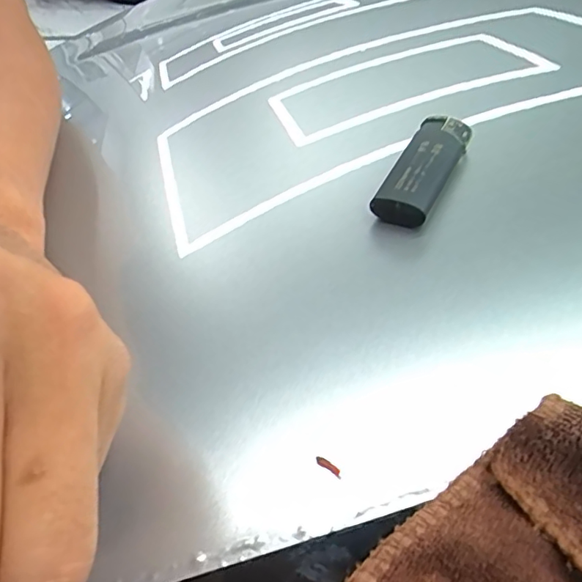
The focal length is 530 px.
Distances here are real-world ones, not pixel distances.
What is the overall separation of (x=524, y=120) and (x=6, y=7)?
10.49 inches

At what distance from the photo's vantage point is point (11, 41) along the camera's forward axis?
10.52 inches

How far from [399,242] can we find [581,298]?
28.2cm

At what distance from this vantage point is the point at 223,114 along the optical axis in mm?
1635

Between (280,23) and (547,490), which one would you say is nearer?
(547,490)

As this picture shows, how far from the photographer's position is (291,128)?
1319mm

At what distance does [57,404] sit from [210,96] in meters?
1.697

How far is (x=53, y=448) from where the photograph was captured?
0.101 m

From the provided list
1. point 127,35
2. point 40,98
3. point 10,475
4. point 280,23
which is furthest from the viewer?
point 127,35

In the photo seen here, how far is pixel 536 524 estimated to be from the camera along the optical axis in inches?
5.04

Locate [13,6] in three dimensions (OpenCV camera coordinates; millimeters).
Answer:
(-148, -152, 283)

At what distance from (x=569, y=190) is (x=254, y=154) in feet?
4.549

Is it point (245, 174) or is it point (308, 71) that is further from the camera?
point (245, 174)

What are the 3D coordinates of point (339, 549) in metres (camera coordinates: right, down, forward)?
(0.012, 0.067, 0.136)

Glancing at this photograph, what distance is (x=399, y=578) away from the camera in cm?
12.6

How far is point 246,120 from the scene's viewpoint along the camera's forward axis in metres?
1.567

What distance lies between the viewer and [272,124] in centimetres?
148.2

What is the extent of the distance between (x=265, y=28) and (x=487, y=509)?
1.528 metres

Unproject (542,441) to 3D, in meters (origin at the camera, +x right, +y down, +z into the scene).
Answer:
(0.063, 0.038, 0.133)

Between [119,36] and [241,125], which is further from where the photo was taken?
[119,36]

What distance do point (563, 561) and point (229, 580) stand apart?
81 mm

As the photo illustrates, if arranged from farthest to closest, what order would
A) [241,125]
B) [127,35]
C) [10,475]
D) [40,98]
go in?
[127,35] > [241,125] > [40,98] > [10,475]

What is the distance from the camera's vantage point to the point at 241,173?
169.6 cm
